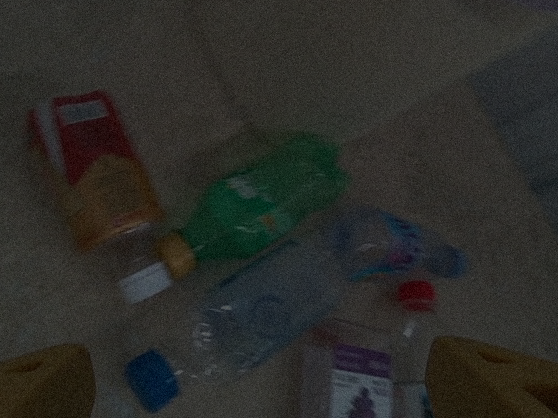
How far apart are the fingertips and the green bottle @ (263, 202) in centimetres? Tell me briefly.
Approximately 21 centimeters.

